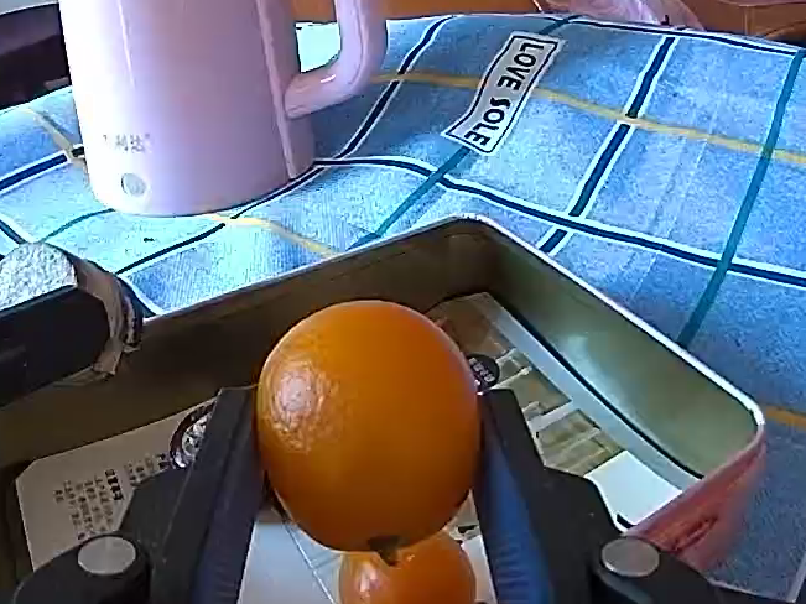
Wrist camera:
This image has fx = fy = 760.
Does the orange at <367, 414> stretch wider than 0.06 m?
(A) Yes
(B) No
(B) No

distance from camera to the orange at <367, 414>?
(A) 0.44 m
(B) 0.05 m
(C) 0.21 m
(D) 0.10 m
(D) 0.10 m

